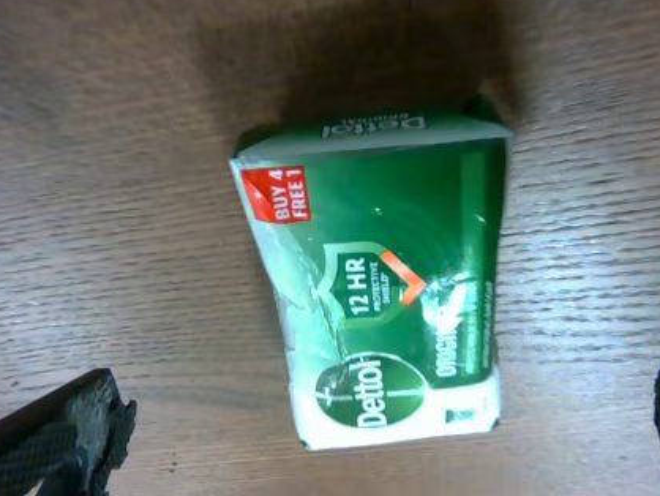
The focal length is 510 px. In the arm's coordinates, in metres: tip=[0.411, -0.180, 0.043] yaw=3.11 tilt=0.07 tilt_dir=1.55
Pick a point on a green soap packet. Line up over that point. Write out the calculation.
Green soap packet: at (373, 188)
Spot straight below the gripper: (366, 325)
Offset right in the picture: about 0.002 m
Offset up in the picture: about 0.033 m
Picture right, in the arm's axes = (cos(yaw), sin(yaw)) = (cos(3.11), sin(3.11)) = (-1.000, 0.032)
Picture up, in the arm's axes = (-sin(yaw), cos(yaw)) = (-0.032, -1.000)
Move = offset right * picture right + offset up * picture up = 0.002 * (-1.000, 0.032) + 0.033 * (-0.032, -1.000) = (-0.003, -0.033) m
Goal = tip + move = (0.411, -0.180) + (-0.003, -0.033) = (0.408, -0.213) m
Length of the move = sqrt((-0.003)^2 + (-0.033)^2) = 0.033 m
Lined up before moving (within 0.02 m)? 0.033 >= 0.02, so no
